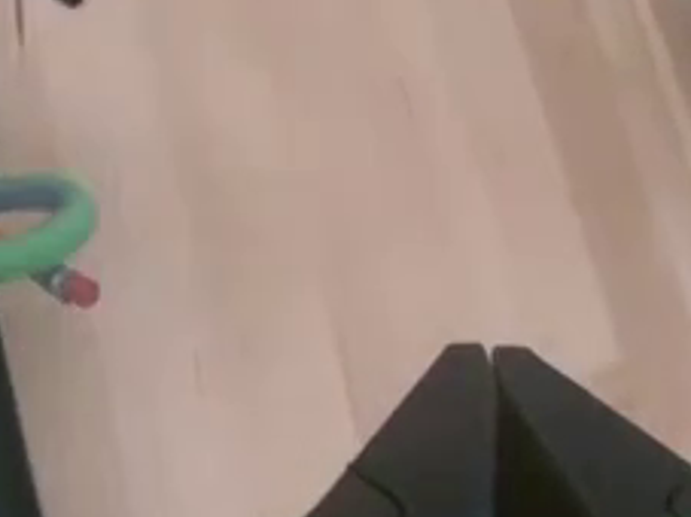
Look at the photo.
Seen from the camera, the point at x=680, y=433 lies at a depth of 46.1 centimeters.
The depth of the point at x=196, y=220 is 41.1 centimeters.
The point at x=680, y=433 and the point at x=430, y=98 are 19.9 centimeters apart.
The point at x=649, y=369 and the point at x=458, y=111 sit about 15.5 centimeters from each other.
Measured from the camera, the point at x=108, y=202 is 40.1 centimeters away.
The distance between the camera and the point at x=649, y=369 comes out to 46.6 centimeters.
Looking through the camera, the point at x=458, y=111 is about 47.1 centimeters away.
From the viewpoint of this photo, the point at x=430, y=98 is 46.8 centimeters away.
